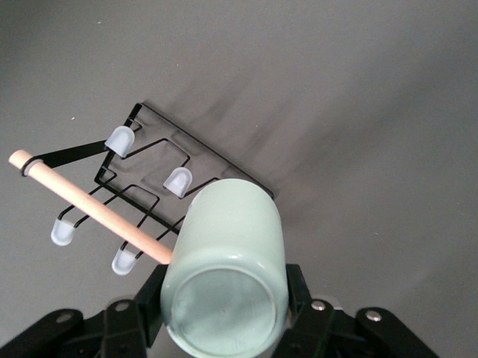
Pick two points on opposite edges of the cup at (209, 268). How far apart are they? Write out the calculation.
True size ≈ 5.4 cm
Endpoints: (168, 268), (284, 268)
Size in pixels = 284 - 168 = 116 px
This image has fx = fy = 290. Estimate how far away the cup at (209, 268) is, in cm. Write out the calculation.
Distance = focal length · true size / size in pixels = 290 · 5.4 / 116 = 13.5 cm
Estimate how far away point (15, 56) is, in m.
0.377
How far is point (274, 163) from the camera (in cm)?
40.5
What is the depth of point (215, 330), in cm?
13.1
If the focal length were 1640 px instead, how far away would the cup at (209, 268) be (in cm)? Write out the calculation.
Distance = focal length · true size / size in pixels = 1640 · 5.4 / 116 = 76.3 cm
